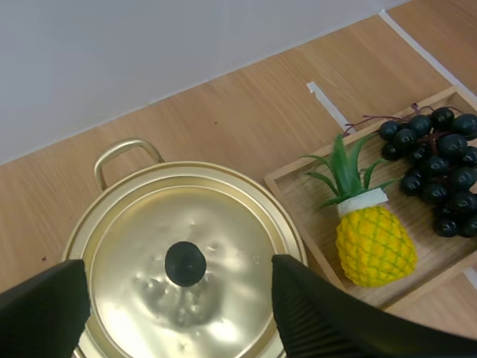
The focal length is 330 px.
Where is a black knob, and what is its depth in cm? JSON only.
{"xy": [184, 258], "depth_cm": 20.4}
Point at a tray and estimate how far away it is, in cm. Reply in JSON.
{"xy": [443, 257], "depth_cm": 30.5}
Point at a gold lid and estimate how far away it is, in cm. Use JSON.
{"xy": [190, 331], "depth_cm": 21.4}
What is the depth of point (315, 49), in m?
0.42
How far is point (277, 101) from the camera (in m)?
0.38
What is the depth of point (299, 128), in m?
0.37
